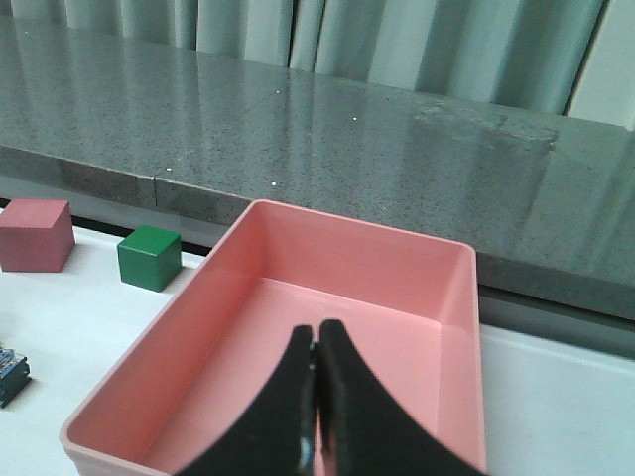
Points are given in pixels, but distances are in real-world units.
distance the spot at 63,287 to the spot at 345,361: 20.5 inches
deeper of the spot at 63,287 and the spot at 602,14: the spot at 602,14
sensor-to-spot at 116,111 distance: 28.3 inches
est. distance the spot at 391,259 to the spot at 602,14: 27.1 inches
nearer the camera, the spot at 391,259 or the spot at 129,160: the spot at 391,259
